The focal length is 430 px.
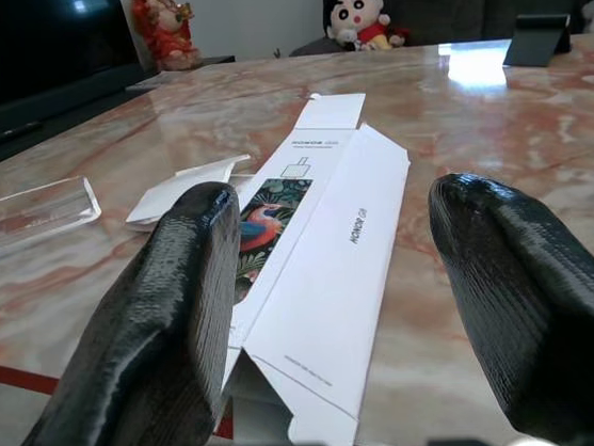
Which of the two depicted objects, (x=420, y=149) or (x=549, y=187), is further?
(x=420, y=149)

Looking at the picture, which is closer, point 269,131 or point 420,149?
point 420,149

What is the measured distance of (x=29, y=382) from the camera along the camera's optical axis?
235 millimetres

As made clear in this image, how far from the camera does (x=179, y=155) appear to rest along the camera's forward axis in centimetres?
49.8

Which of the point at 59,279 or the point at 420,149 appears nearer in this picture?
the point at 59,279

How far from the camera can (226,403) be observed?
176 millimetres

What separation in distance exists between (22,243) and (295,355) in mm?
286

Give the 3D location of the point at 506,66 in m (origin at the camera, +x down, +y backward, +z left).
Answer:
(-0.237, -0.651, -0.316)

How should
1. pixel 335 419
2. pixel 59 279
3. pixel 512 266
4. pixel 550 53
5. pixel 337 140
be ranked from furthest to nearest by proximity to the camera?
pixel 550 53, pixel 337 140, pixel 59 279, pixel 335 419, pixel 512 266

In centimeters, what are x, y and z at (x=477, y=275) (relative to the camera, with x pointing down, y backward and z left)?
(1.0, -7.8, -3.3)

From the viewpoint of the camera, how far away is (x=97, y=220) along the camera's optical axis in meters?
0.380

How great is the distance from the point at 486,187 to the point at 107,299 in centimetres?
6.8

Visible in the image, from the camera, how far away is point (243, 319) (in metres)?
0.193

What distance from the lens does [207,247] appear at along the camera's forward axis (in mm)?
71

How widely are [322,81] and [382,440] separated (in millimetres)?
634

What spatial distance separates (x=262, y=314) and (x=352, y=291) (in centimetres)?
6.0

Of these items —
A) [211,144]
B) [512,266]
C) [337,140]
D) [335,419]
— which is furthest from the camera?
[211,144]

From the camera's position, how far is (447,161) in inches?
15.33

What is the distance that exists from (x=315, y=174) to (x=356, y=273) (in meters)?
0.095

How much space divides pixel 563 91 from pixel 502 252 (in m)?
0.562

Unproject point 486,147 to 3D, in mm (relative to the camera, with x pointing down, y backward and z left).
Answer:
(-71, -403, -178)

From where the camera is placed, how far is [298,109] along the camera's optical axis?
1.946 feet

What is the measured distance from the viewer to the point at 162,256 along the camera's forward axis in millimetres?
65
